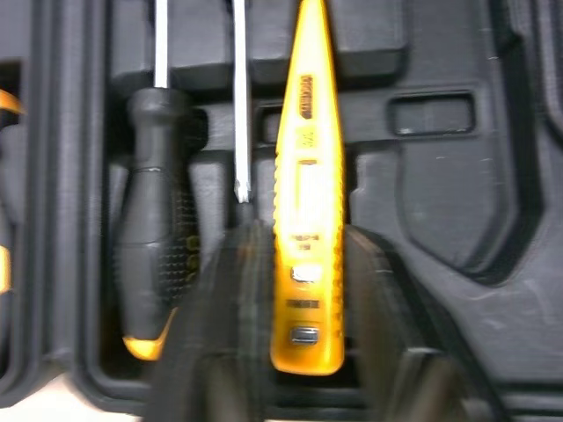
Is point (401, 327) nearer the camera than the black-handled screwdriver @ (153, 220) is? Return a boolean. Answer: True
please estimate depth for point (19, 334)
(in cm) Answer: About 10.3 cm
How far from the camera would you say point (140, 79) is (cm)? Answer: About 11.2 cm
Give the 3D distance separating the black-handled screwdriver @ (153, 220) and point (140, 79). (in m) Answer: About 0.048 m
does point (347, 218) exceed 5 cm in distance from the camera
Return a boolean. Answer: True
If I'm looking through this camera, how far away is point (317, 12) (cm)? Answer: About 10.3 cm
